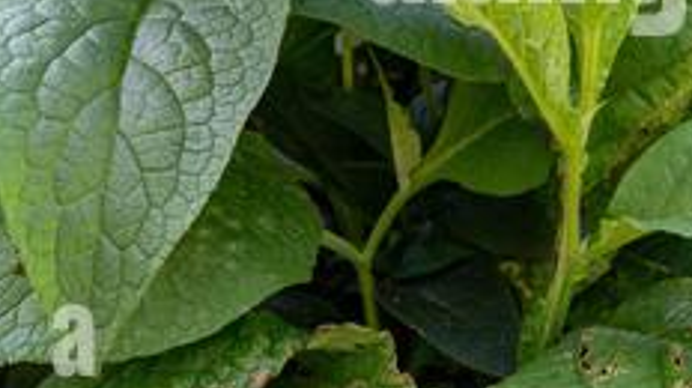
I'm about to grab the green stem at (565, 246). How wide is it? approx. 0.4 inches
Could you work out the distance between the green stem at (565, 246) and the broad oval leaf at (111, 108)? approx. 7.5 inches
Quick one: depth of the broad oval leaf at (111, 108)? approx. 31.7 inches
